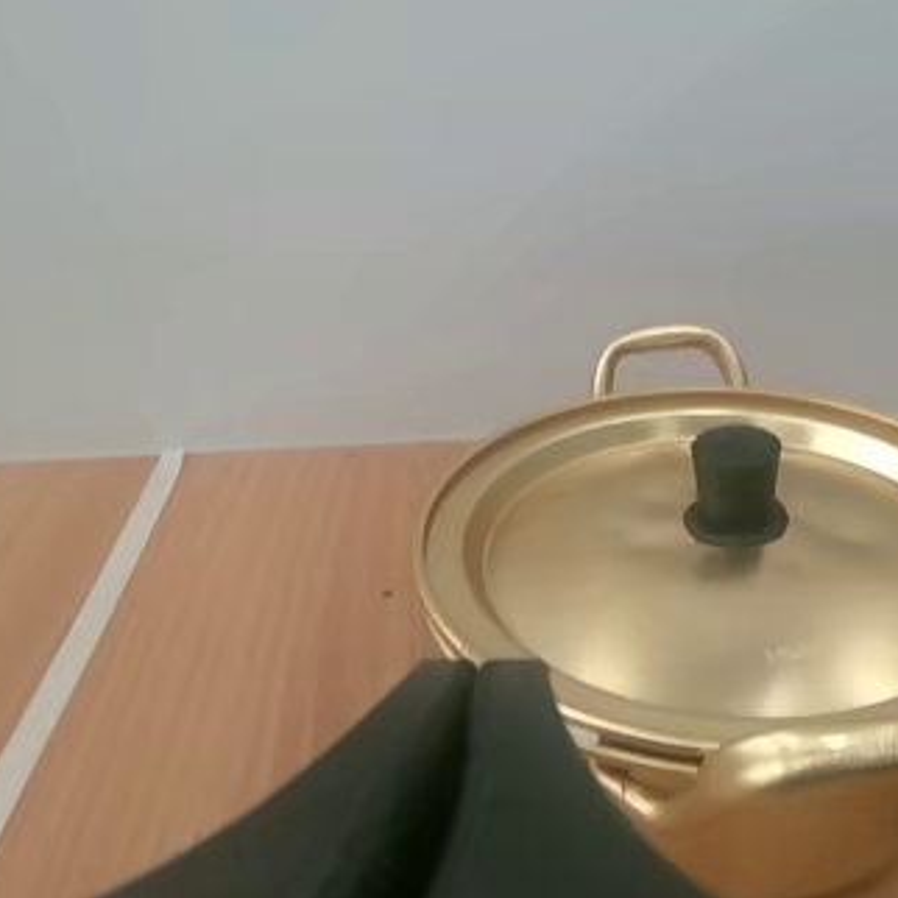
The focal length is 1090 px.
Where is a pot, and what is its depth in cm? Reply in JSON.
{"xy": [824, 826], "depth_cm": 24.6}
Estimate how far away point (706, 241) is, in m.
0.47
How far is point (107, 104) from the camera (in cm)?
41.8
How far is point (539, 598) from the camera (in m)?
0.27
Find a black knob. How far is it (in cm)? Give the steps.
Location: (734, 486)
Edge pixels: (736, 425), (736, 548)
Size in the image = 548 - 425 = 123 px
Real size ≈ 3.2 cm
Distance from the camera = focal length * real size / size in the image = 1090 * 3.2 / 123 = 28.4 cm
